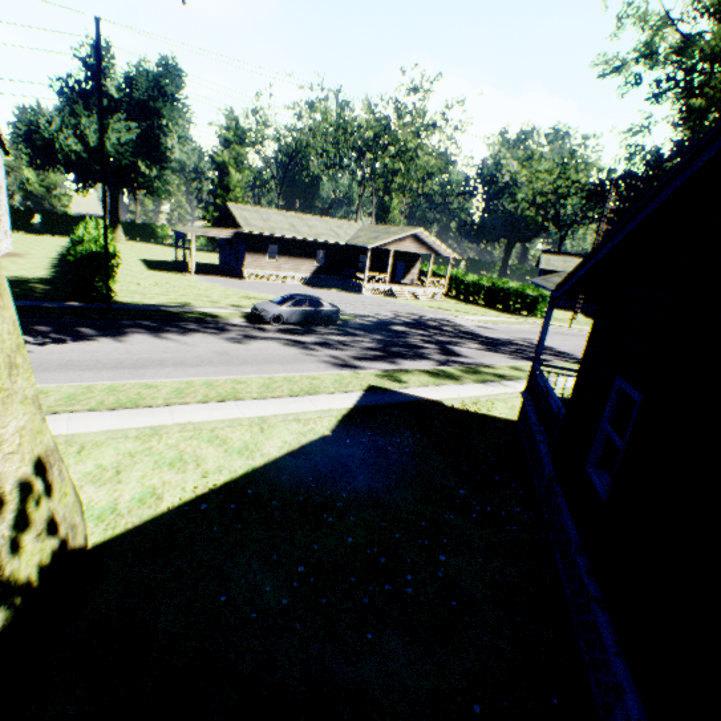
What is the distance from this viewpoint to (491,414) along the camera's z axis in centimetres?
1416

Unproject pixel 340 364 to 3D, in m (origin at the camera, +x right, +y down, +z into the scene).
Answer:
(-0.81, 0.18, 17.61)

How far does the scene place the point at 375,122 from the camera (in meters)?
64.0

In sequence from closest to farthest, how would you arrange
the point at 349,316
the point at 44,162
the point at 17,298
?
the point at 17,298 → the point at 349,316 → the point at 44,162

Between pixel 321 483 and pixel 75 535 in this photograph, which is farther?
pixel 321 483

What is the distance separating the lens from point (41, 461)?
5161 millimetres

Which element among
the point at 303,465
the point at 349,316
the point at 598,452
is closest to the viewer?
the point at 598,452

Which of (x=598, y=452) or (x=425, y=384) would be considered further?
(x=425, y=384)

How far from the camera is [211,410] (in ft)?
37.2

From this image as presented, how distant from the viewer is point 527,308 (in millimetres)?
41632

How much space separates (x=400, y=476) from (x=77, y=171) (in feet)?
220

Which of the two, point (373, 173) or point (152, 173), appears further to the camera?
point (373, 173)

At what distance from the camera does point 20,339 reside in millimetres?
4970

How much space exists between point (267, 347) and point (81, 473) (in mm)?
10985

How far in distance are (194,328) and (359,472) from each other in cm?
1365

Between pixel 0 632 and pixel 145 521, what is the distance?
2982 millimetres

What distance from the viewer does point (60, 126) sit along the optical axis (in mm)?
54566

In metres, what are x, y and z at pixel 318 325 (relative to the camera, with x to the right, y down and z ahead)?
(-2.43, -1.96, 24.43)

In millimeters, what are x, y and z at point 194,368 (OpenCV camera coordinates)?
(-5806, 292, 14684)

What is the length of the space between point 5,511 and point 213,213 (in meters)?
67.6

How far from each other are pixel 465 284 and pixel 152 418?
42.8 meters

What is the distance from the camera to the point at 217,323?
21707 mm

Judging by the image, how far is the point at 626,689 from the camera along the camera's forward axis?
4.26 meters
